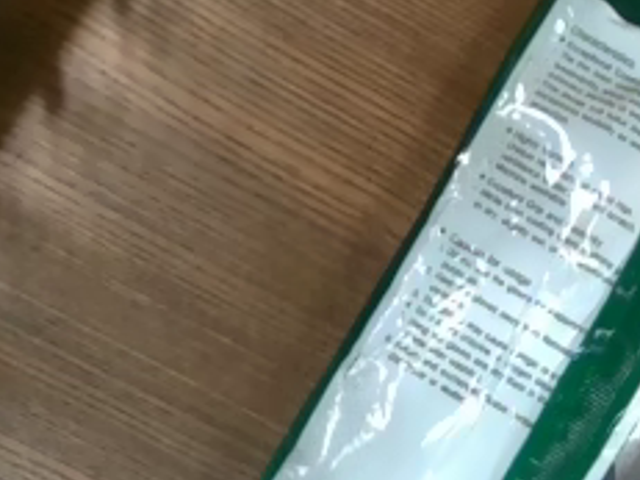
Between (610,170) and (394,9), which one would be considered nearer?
(610,170)

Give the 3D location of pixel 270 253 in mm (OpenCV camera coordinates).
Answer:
(-14, 4, 258)

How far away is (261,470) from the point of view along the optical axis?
0.839 feet

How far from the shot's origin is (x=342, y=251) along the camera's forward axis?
0.844 feet

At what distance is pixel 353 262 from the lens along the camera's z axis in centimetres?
25.7

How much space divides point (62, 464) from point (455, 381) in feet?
0.366

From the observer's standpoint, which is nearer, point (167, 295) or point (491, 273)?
point (491, 273)

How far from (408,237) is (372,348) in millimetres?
31

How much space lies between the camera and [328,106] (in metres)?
0.259

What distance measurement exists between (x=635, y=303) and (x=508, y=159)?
2.00 inches

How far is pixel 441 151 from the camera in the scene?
0.258 meters

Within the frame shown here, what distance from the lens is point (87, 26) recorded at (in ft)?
0.862

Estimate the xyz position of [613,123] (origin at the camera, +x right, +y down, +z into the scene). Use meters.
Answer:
(0.080, -0.032, 0.240)

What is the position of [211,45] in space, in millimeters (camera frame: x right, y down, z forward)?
(-31, -56, 261)

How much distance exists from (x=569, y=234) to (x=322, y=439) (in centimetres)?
8.4

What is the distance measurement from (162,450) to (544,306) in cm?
11.3

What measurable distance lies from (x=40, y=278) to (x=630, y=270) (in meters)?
0.163

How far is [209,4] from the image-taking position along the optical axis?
262 mm

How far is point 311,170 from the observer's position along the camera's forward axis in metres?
0.259

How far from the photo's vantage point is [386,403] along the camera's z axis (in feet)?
0.778
